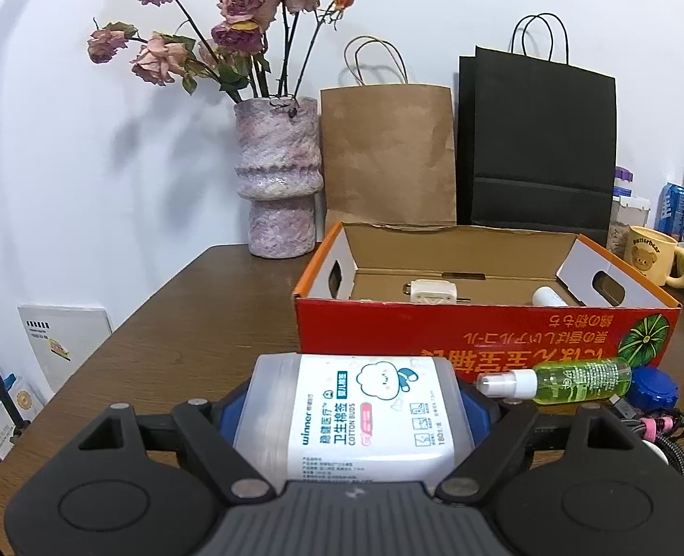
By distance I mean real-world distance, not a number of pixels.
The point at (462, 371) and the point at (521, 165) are 36.1cm apart.
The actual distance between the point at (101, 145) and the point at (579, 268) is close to 88.0cm.
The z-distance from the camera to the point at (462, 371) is 25.0cm.
